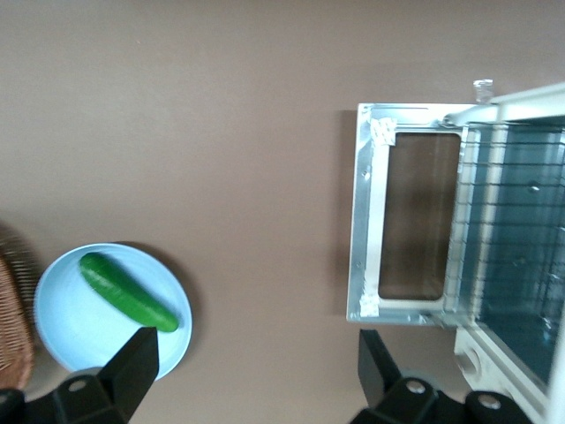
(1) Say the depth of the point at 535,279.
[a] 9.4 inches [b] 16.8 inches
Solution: [b]
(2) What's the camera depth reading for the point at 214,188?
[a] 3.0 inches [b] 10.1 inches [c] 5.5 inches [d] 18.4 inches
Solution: [d]
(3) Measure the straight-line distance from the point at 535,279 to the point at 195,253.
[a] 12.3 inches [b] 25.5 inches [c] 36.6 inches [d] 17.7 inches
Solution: [d]
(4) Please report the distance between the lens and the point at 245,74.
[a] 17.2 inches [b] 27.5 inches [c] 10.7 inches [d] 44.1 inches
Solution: [a]
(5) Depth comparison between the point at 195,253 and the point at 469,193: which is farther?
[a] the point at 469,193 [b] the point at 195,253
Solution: [b]
